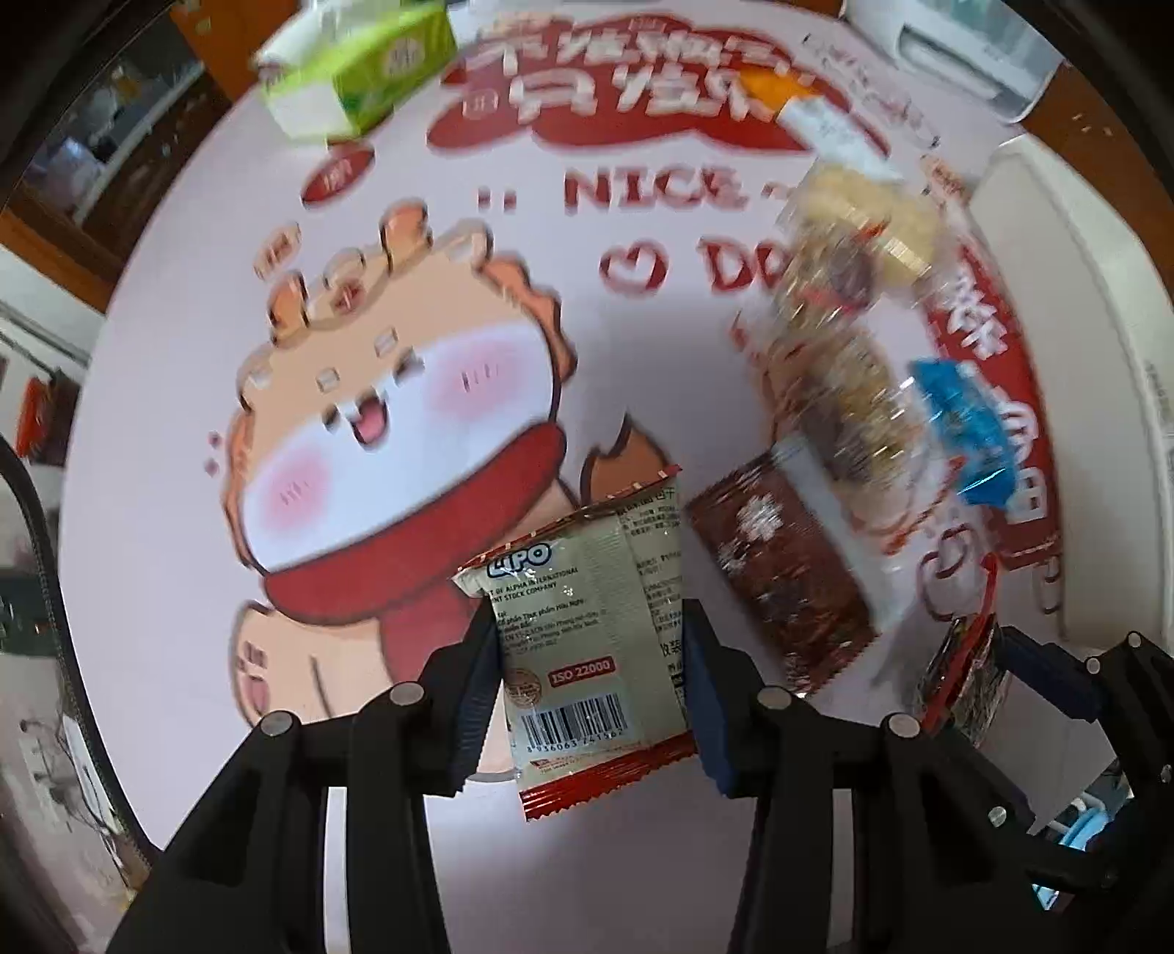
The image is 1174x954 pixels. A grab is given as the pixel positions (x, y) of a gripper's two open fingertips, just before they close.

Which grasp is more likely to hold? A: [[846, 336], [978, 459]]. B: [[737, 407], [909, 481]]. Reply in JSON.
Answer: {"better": "B", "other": "finger_hits_object"}

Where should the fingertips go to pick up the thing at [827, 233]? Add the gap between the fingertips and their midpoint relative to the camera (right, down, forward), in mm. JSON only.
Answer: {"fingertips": [[735, 363], [900, 497]], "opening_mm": 85, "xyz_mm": [91, -26, 154]}

